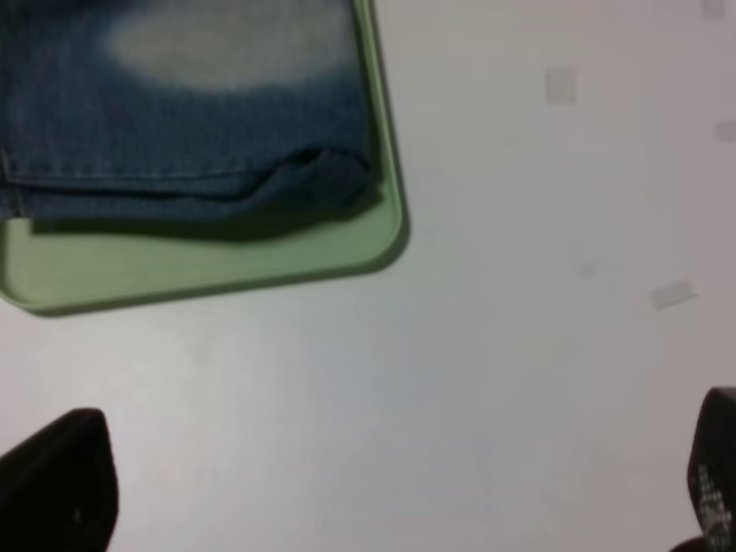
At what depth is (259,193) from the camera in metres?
0.41

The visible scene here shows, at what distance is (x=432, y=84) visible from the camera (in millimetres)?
485

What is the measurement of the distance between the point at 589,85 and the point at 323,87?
18.4 centimetres

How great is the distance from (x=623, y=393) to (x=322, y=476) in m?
0.18

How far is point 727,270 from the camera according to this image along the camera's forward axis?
0.44m

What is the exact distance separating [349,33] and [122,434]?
11.38 inches

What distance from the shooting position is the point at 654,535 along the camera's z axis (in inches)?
15.36

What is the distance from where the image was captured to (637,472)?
0.40m

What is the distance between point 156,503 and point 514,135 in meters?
0.32

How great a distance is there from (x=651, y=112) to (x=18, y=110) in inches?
16.00

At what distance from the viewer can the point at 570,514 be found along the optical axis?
0.39 m

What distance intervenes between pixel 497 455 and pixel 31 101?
35.3 centimetres

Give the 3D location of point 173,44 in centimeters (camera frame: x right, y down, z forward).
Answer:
(-12.5, -14.8, 45.5)

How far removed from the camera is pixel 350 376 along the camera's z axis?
42.2cm

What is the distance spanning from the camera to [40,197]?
423mm

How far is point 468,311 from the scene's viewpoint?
434 mm

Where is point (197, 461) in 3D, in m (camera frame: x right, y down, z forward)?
(-0.098, 0.109, 0.408)

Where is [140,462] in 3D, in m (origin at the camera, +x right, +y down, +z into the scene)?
(-0.130, 0.109, 0.408)

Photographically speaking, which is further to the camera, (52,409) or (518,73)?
(518,73)

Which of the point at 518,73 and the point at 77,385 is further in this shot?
the point at 518,73

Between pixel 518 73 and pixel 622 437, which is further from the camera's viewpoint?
pixel 518 73
